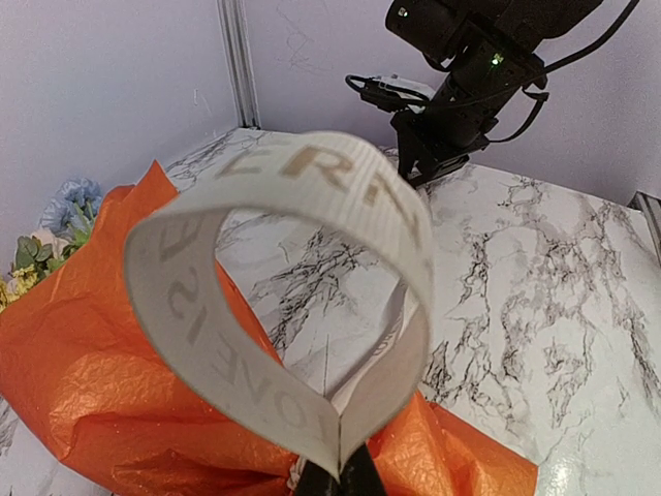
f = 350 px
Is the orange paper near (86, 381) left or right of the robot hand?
Left.
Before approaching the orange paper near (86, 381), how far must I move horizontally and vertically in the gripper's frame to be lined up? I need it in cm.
It's 16.3 centimeters left and 6.0 centimeters down.
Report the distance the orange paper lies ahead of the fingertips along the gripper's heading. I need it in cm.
About 6.2 centimeters along the axis.
